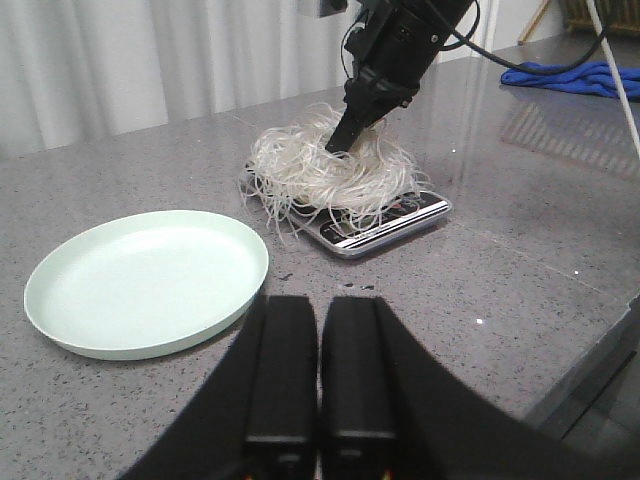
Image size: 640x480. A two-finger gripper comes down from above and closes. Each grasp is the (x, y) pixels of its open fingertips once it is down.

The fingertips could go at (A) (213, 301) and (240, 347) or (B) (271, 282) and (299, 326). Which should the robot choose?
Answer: A

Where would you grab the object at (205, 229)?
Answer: [[218, 292], [281, 309]]

